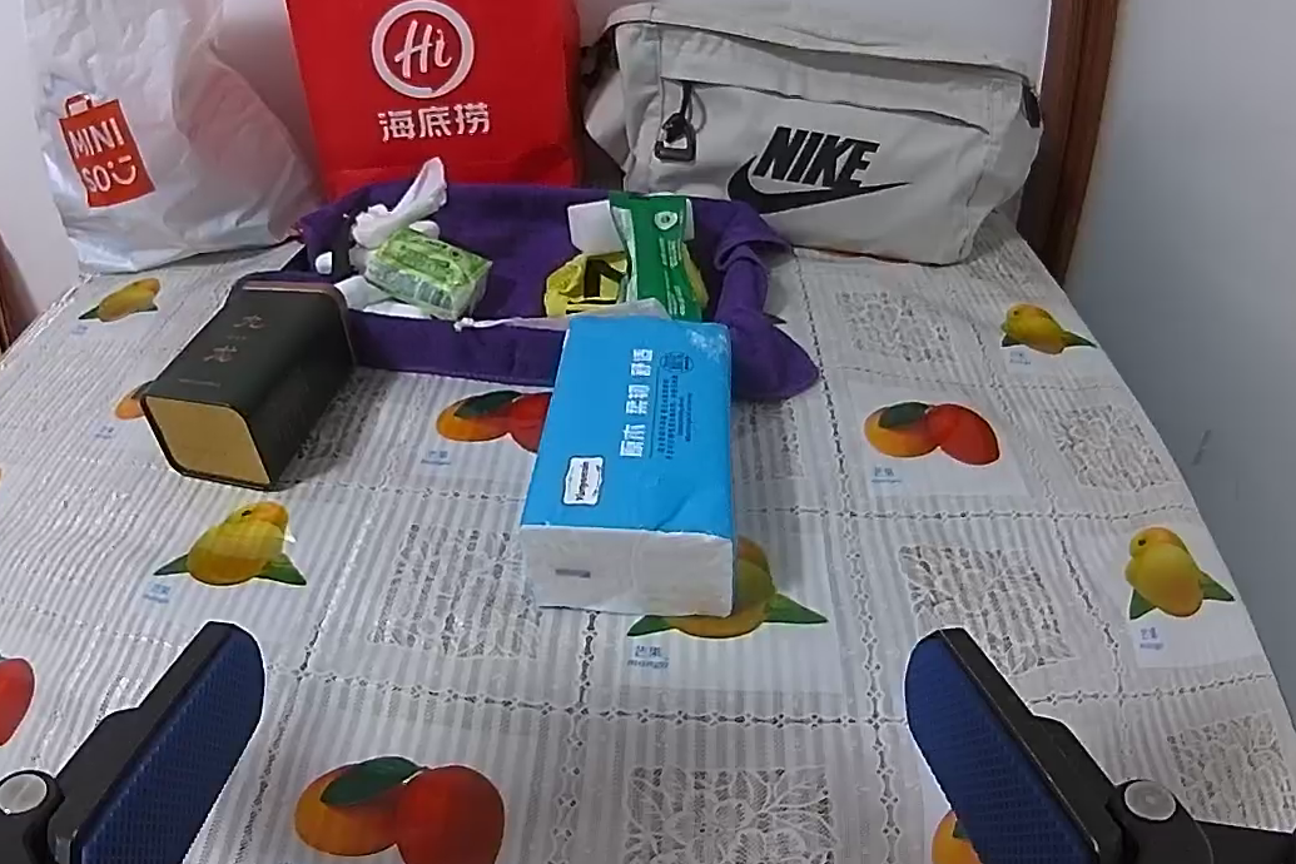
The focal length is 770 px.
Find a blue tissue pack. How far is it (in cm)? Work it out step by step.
Location: (629, 522)
Opposite edges: (534, 465), (730, 465)
Span in the image = 730 - 534 = 196 px
Actual span ≈ 8.5 cm
Distance from the camera = focal length * actual span / span in the image = 770 * 8.5 / 196 = 33.4 cm
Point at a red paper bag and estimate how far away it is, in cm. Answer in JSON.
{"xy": [433, 19], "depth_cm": 54.8}
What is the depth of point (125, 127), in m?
0.511
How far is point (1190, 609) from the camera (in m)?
0.298
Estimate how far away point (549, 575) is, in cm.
32.6
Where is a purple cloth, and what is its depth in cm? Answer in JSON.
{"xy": [517, 228], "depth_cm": 62.0}
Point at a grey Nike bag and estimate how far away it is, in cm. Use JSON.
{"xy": [858, 138], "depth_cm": 53.4}
